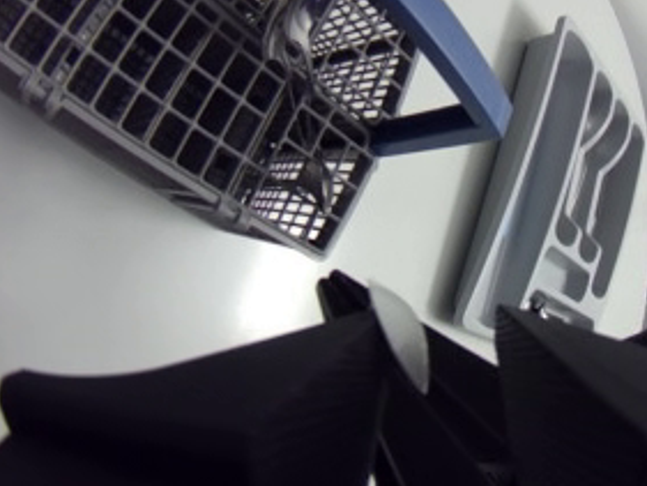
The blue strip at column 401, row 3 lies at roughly 151 millimeters from the camera.
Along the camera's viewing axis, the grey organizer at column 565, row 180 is 519 millimeters out.
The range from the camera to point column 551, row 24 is 567 millimeters.
